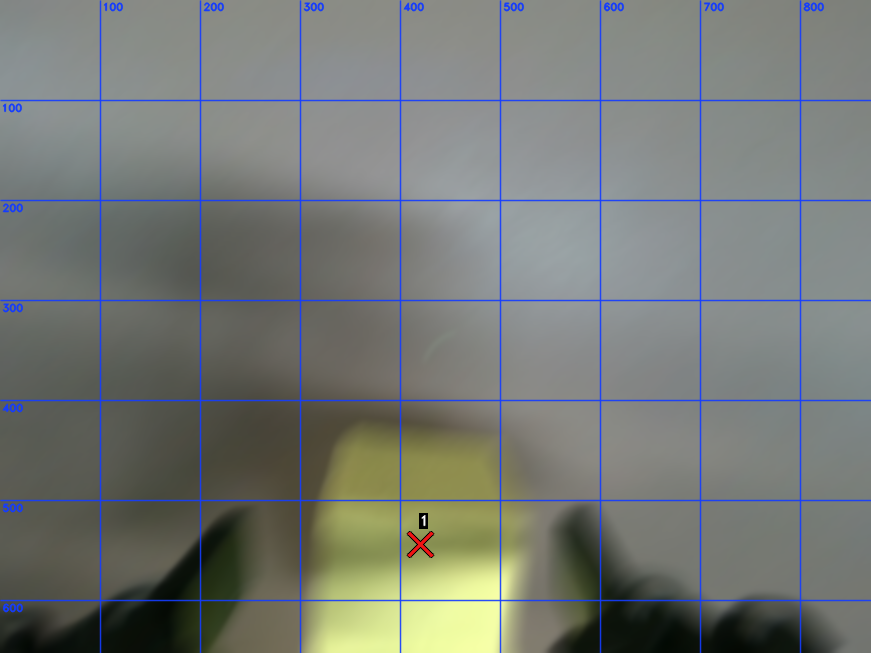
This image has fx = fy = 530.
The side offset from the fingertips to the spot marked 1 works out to 5 mm to the right.
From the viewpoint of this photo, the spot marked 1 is 147 mm away.
